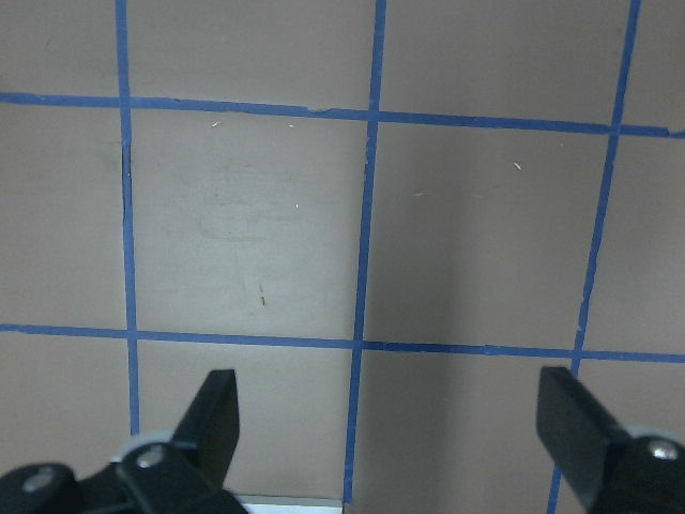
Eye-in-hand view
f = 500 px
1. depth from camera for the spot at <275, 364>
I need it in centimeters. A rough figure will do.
54 cm
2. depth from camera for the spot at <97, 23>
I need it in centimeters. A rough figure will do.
47 cm
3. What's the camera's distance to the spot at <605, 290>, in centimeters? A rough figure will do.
53 cm
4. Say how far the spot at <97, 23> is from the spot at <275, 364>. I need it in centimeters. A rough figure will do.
38 cm
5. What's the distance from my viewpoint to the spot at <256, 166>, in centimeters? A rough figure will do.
50 cm
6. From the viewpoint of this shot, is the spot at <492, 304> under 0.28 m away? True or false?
false
